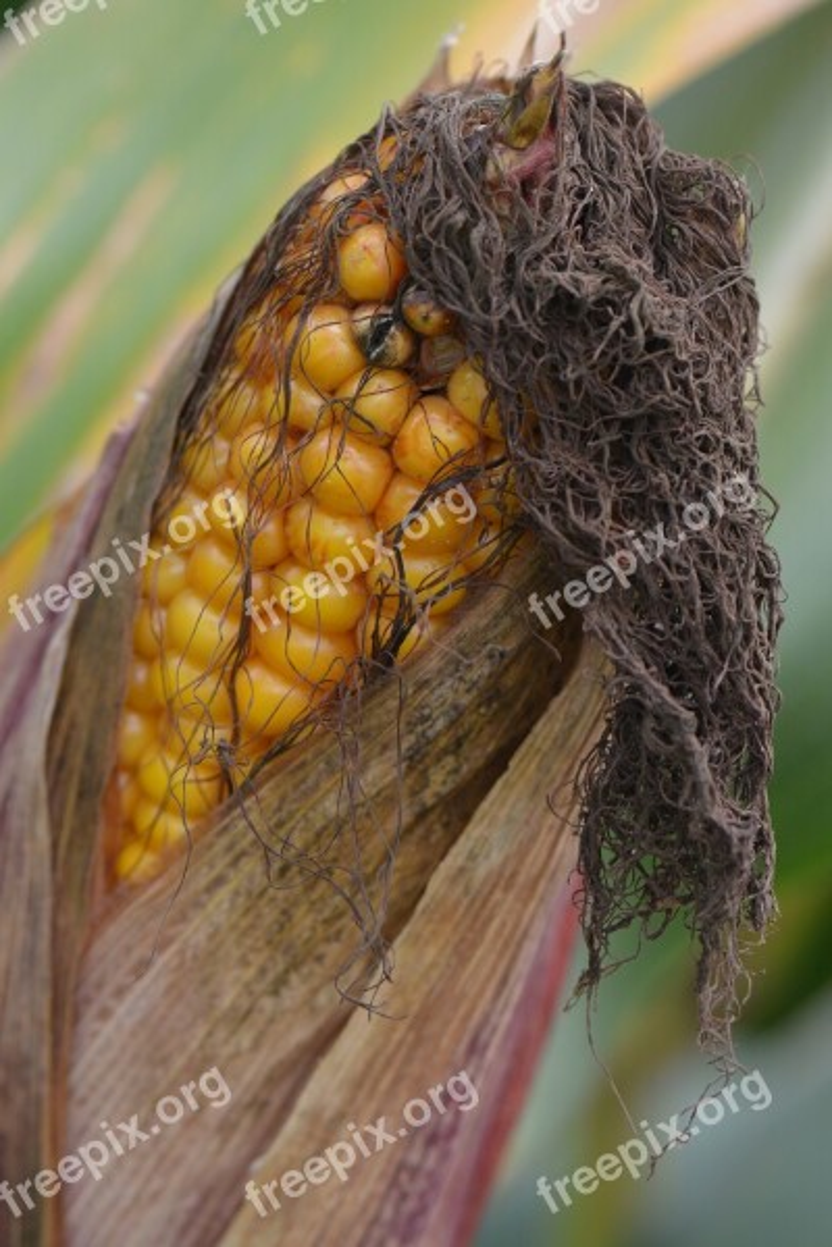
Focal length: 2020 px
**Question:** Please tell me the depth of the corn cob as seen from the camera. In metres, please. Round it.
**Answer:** 0.18 metres

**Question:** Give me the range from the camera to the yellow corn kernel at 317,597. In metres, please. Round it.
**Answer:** 0.18 metres

